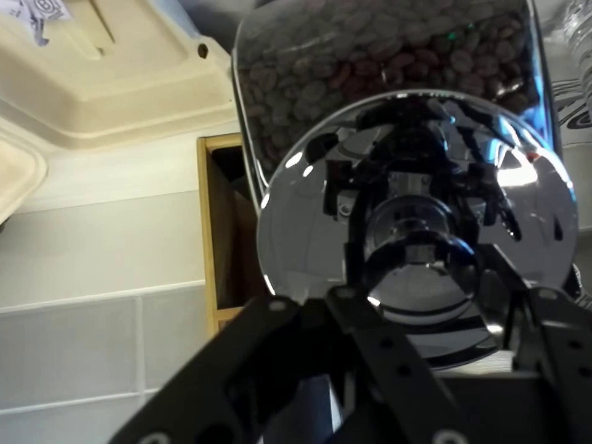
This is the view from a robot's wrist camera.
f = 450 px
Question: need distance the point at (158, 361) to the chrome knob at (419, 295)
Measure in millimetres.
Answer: around 380 millimetres

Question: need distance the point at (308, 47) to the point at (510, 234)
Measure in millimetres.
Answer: around 118 millimetres

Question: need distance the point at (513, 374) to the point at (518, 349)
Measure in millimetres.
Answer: around 32 millimetres

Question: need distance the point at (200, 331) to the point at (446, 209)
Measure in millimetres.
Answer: around 374 millimetres

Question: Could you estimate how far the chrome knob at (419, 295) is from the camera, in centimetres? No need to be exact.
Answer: around 18 centimetres

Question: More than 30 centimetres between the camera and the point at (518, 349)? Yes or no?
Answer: no

